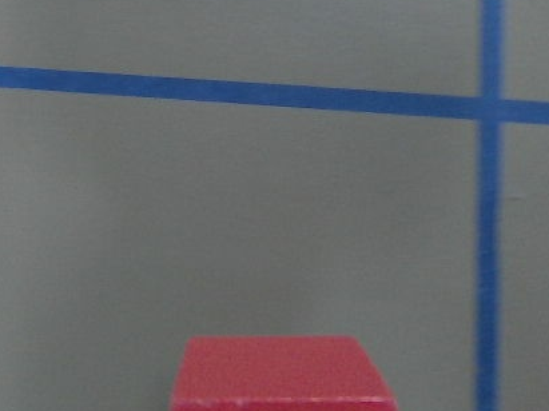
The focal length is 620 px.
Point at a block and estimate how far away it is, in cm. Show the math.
Location: (249, 392)
Edge pixels: (172, 392), (392, 392)
Size in pixels = 392 − 172 = 220 px
Real size ≈ 5.0 cm
Depth = focal length × real size ÷ size in pixels = 620 × 5.0 ÷ 220 = 14.1 cm
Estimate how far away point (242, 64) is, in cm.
27.5
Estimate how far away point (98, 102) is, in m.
0.28
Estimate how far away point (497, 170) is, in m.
0.27
